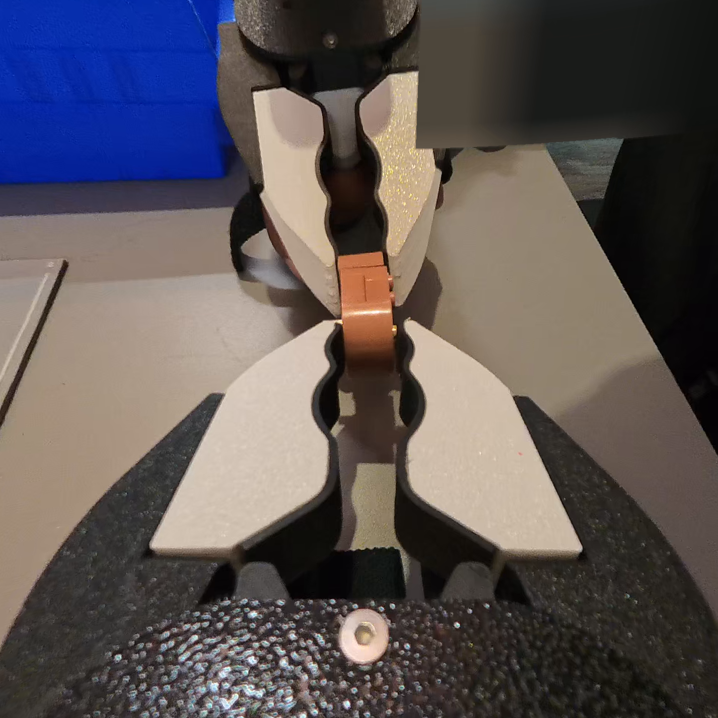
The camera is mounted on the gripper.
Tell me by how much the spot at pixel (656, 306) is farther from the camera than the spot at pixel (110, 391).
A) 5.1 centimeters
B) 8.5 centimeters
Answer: A)
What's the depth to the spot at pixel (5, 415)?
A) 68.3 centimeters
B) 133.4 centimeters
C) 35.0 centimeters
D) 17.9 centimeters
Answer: D)
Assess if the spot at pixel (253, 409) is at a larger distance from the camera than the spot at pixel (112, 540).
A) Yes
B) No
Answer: A)
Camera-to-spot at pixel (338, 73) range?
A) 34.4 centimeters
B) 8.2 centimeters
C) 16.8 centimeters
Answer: C)
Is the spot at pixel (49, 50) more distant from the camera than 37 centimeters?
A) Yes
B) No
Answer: B)
